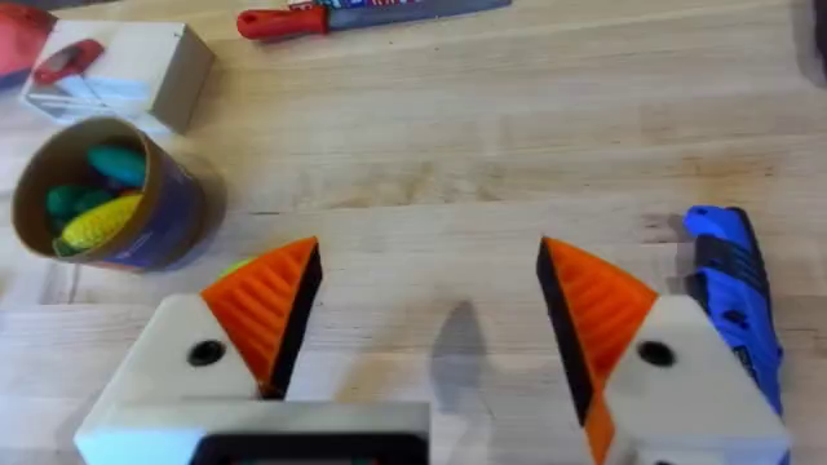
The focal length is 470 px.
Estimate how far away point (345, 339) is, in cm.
42.4
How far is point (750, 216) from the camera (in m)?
0.39
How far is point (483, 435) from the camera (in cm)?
37.7
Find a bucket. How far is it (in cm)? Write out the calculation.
Pixel: (157, 237)
Endpoints: (100, 266), (121, 120)
Size in the image = sqrt((121 - 100)^2 + (266 - 120)^2) = 148 px
Real size: about 13.7 cm
Distance from the camera = focal length * real size / size in the image = 470 * 13.7 / 148 = 43.5 cm
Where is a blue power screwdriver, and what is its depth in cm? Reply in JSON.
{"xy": [728, 284], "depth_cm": 34.4}
